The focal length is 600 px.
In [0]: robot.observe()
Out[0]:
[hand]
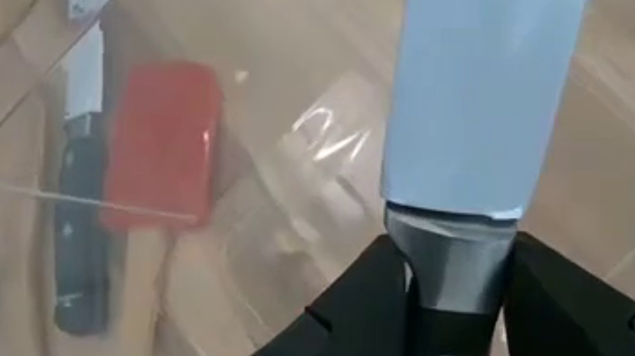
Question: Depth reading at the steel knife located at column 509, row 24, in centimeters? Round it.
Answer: 8

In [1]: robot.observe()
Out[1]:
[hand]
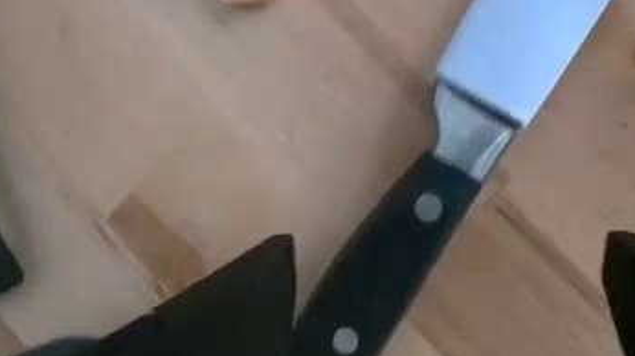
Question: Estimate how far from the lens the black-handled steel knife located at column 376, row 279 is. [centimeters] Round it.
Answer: 14

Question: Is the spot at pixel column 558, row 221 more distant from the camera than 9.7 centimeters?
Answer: Yes.

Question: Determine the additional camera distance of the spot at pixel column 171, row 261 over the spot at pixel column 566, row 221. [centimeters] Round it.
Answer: 3

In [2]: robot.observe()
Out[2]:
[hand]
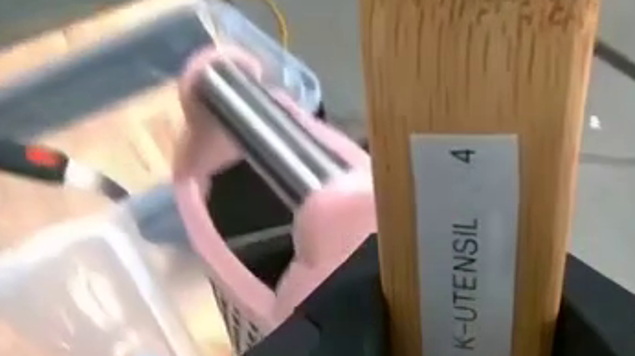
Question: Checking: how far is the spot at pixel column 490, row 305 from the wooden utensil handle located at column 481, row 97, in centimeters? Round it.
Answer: 3

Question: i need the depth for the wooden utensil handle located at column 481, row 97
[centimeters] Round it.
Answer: 6

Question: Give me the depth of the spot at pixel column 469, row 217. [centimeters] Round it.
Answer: 7

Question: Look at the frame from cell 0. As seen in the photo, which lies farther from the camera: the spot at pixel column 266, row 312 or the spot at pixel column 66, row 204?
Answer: spot at pixel column 66, row 204

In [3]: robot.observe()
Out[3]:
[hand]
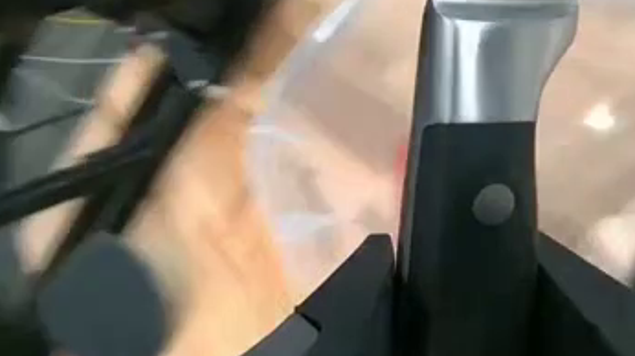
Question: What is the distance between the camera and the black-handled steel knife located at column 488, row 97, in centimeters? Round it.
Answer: 8

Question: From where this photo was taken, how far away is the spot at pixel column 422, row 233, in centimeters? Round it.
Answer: 8

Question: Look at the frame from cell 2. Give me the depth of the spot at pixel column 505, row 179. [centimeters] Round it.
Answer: 6

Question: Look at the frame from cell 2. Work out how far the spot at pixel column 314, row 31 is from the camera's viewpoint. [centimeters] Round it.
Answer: 225

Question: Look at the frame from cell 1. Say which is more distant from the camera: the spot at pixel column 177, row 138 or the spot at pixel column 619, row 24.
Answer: spot at pixel column 177, row 138

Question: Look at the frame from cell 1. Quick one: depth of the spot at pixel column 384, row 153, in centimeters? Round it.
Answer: 14

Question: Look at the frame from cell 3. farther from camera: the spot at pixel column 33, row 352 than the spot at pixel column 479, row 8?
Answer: Yes.

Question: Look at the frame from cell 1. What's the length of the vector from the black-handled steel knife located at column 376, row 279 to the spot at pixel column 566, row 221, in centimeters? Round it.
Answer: 5

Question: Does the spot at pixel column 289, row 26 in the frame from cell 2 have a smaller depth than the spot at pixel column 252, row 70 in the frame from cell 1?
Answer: No.

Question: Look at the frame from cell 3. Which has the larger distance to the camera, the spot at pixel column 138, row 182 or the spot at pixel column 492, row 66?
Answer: spot at pixel column 138, row 182

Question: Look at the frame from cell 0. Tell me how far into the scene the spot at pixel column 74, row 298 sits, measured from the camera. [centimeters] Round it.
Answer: 31

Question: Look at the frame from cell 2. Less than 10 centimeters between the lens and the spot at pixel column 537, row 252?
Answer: Yes.

